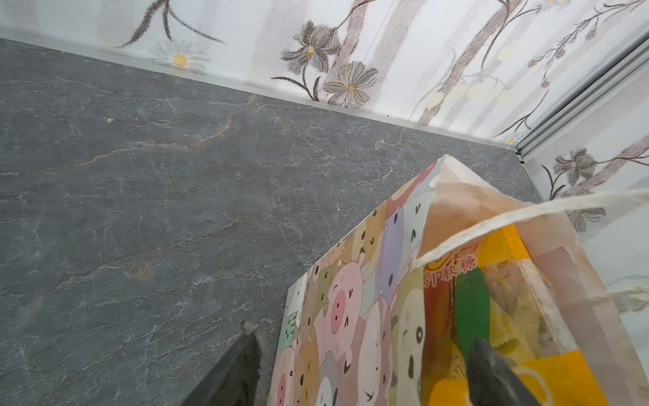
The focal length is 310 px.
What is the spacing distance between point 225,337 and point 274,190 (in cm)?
17.8

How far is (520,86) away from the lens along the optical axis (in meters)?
0.657

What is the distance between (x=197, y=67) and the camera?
505mm

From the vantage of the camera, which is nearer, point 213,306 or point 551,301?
point 551,301

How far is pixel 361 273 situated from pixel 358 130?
397 millimetres

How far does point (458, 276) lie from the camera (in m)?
0.161

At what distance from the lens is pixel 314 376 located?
24.6 centimetres

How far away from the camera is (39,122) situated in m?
0.369

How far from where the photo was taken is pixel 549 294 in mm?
137

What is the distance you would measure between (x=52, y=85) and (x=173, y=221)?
21.1 cm

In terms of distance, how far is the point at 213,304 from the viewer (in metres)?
0.349

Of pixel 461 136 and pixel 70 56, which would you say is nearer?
pixel 70 56

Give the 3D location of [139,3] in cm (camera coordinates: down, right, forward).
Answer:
(-24.7, -24.0, 41.9)

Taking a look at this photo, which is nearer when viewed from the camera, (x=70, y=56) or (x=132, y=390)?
(x=132, y=390)

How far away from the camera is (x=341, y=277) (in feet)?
0.815

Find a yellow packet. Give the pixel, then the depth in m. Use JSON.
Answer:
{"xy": [572, 397], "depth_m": 0.115}

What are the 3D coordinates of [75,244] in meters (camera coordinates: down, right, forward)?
(0.034, -0.232, 0.330)

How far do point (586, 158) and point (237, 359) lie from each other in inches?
36.87
